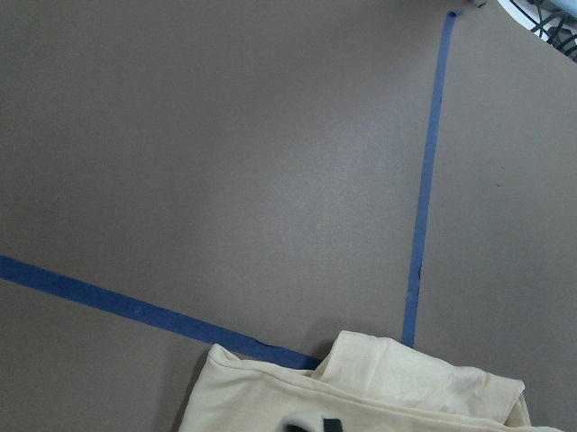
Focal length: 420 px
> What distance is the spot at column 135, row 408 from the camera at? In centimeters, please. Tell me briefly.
Roughly 20.0 centimeters from the viewpoint.
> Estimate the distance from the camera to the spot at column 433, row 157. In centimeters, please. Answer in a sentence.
The camera is 33.3 centimeters from the spot at column 433, row 157.
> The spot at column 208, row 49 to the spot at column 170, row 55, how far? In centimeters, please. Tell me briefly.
Straight line: 2.6 centimeters.
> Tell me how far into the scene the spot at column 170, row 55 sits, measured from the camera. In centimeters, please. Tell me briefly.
About 26.3 centimeters from the camera.
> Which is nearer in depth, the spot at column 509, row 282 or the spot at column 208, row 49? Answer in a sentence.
The closer one is the spot at column 208, row 49.
